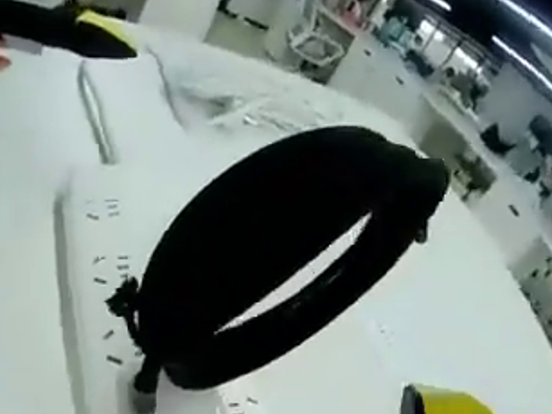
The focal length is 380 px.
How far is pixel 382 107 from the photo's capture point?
2558 mm

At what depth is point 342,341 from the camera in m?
0.289

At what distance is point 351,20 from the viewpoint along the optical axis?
11.146 feet

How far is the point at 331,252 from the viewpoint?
0.369m

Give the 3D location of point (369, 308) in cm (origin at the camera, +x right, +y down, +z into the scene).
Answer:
(9.0, 9.1, 33.9)

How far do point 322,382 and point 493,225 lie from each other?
2.017 metres

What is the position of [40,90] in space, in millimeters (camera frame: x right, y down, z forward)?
(-226, -121, 313)

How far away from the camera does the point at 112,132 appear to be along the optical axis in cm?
30.9

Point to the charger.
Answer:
(150,402)

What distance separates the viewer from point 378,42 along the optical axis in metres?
3.364

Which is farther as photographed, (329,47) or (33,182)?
(329,47)

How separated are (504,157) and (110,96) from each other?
9.199 feet

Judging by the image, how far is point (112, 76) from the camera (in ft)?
1.277

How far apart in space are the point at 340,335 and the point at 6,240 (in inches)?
10.05

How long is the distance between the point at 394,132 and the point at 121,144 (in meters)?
0.754

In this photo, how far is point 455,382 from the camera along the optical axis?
13.27 inches

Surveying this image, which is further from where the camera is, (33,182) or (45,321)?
(33,182)

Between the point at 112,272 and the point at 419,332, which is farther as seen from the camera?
the point at 419,332
